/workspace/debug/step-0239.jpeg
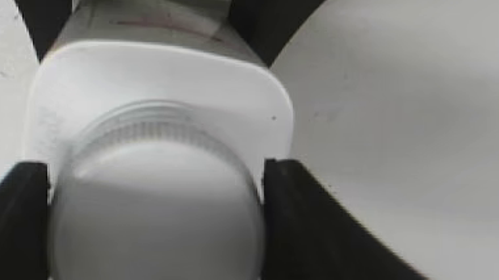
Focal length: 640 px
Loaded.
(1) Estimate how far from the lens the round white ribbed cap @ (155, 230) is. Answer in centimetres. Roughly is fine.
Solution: About 11 cm.
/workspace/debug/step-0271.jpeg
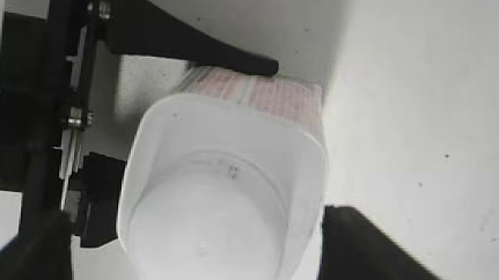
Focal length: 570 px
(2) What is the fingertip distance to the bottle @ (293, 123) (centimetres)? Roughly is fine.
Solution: About 5 cm.
